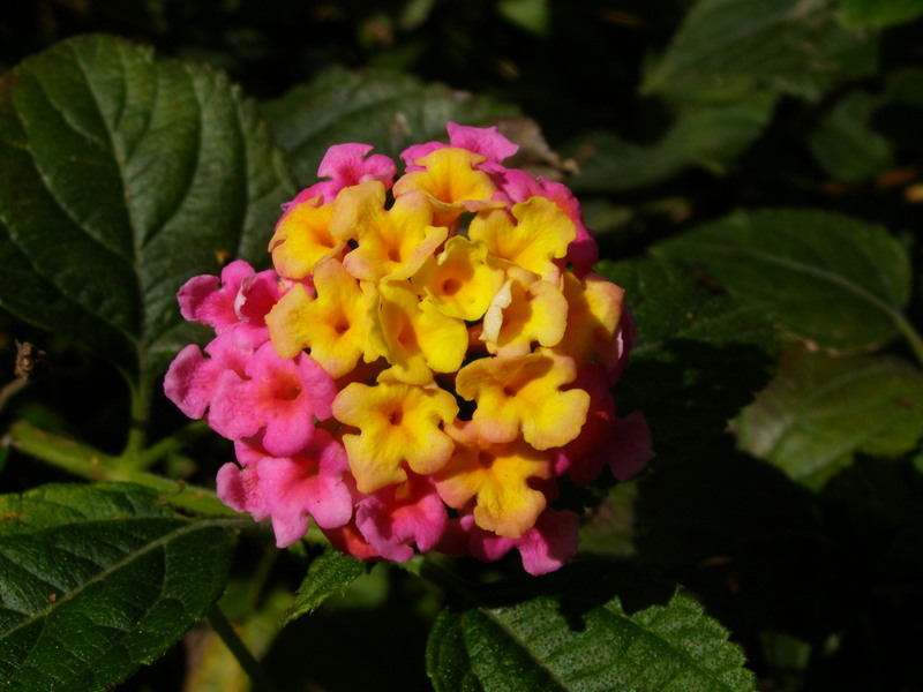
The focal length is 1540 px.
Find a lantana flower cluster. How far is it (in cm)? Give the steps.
Pixel: (418, 359)
Edges: (169, 390), (629, 331)
Size in the image = √((629 - 169)² + (390 - 331)²) = 464 px
Actual size ≈ 3.2 cm
Depth = focal length × actual size / size in the image = 1540 × 3.2 / 464 = 10.6 cm
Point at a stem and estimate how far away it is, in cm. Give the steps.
Pixel: (110, 469)
Edges: (10, 433), (232, 511)
Size in the image = √((232 - 10)² + (511 - 433)²) = 235 px
Actual size ≈ 2.1 cm
Depth = focal length × actual size / size in the image = 1540 × 2.1 / 235 = 13.8 cm
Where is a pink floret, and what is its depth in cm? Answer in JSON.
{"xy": [274, 400], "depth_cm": 10.7}
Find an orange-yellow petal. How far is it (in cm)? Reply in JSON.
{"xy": [525, 398], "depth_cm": 10.5}
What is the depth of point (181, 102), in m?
0.14
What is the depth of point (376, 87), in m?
0.16
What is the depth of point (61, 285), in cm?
13.2
